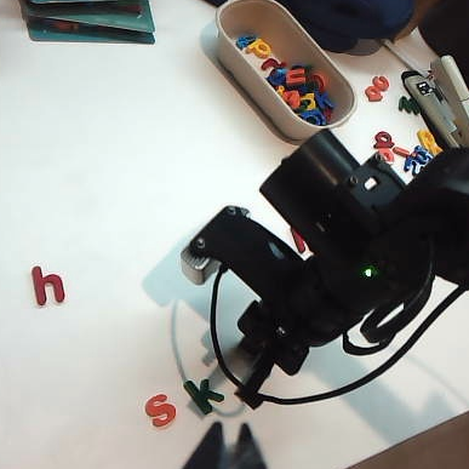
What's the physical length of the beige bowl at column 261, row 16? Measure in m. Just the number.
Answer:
0.19
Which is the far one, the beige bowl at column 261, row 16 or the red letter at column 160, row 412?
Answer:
beige bowl
